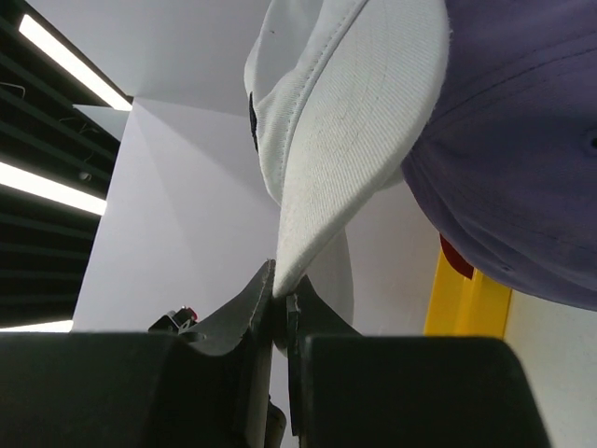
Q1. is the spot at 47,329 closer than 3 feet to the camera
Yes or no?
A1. no

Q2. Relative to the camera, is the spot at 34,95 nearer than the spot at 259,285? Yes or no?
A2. no

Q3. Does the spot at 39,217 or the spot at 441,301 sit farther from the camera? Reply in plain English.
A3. Looks like the spot at 39,217.

